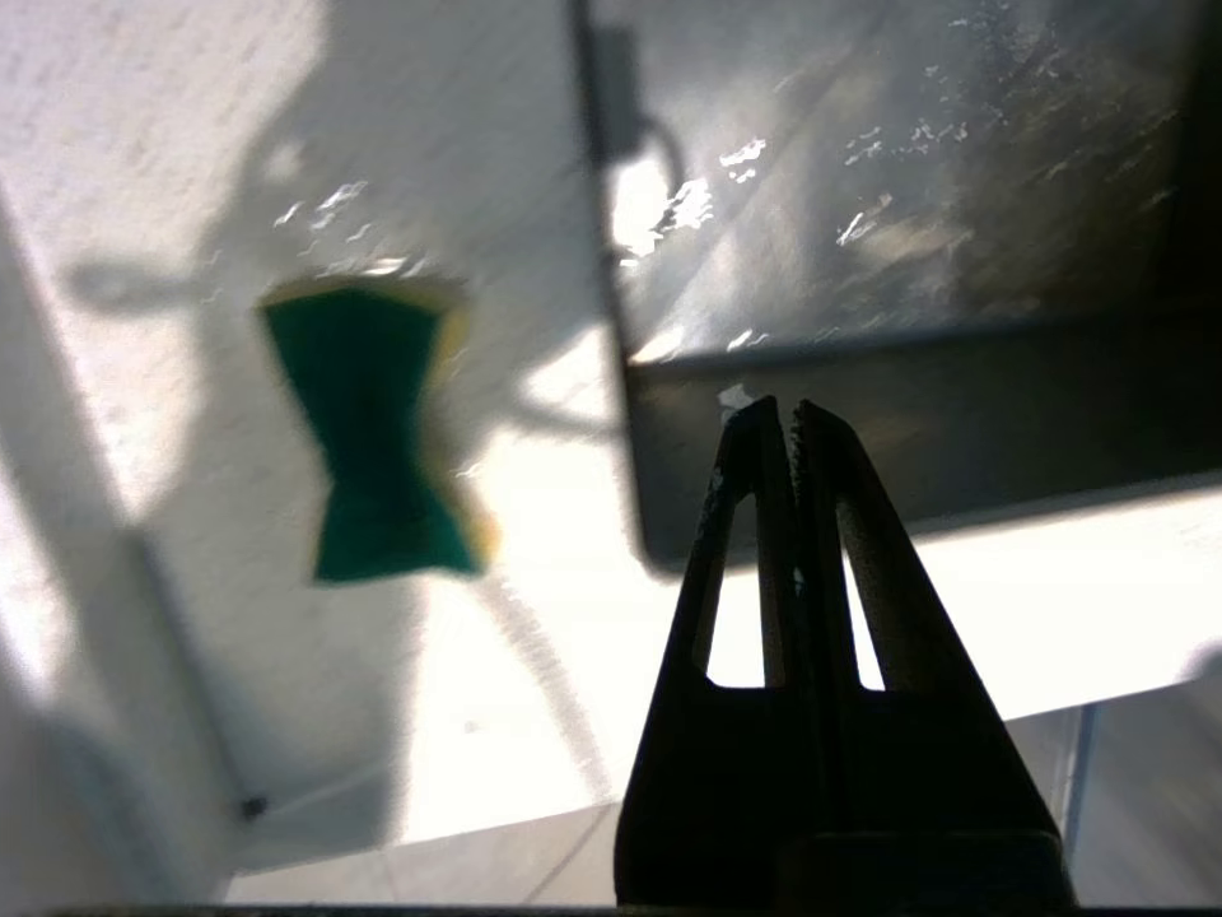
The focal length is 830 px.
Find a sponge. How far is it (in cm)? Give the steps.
Location: (377, 434)
Edge pixels: (357, 277), (388, 577)
Size in pixels = √((388 - 357)² + (577 - 277)²) = 302 px
Actual size ≈ 10.1 cm
Depth = focal length · actual size / size in pixels = 830 · 10.1 / 302 = 27.8 cm
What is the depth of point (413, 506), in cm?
27.7
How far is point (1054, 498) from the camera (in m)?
0.343
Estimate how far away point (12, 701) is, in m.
0.227
